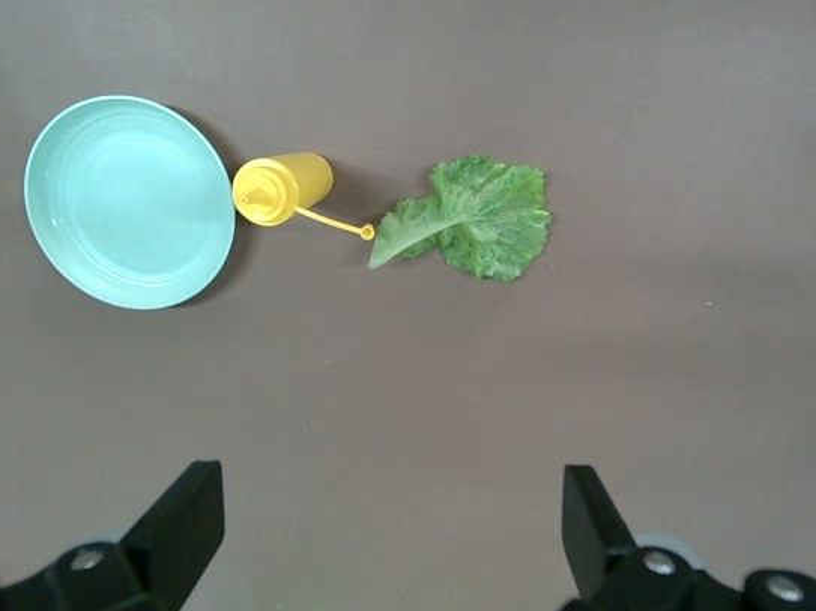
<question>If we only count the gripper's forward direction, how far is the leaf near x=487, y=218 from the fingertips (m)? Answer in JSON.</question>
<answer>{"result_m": 0.378}</answer>
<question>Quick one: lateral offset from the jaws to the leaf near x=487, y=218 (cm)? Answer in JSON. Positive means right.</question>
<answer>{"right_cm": 6.1}</answer>
